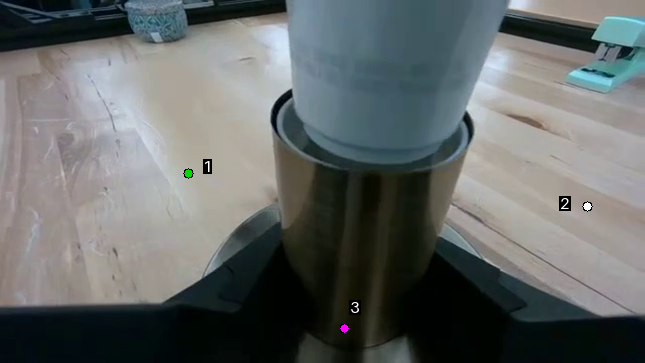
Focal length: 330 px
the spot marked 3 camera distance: 3 inches
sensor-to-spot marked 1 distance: 7 inches
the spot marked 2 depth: 6 inches
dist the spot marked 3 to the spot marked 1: 5 inches
